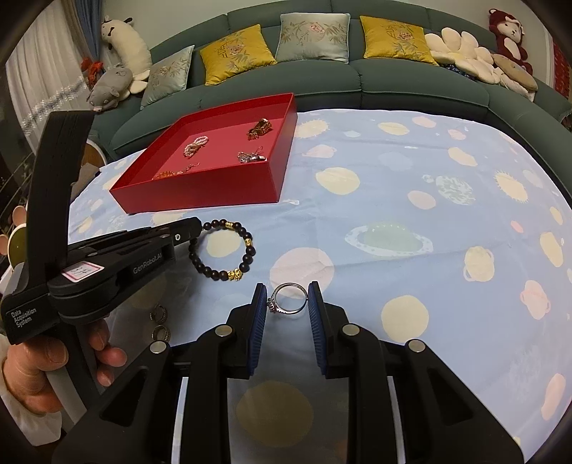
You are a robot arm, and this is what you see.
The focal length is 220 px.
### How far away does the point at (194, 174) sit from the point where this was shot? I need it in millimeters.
199 millimeters

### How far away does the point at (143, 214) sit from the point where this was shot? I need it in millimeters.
256 millimeters

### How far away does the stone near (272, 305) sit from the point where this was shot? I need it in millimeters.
147 millimeters

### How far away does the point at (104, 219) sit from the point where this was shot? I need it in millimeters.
282 millimeters

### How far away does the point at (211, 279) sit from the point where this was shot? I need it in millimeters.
174 millimeters

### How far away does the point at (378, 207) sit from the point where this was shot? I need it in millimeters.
191 millimeters

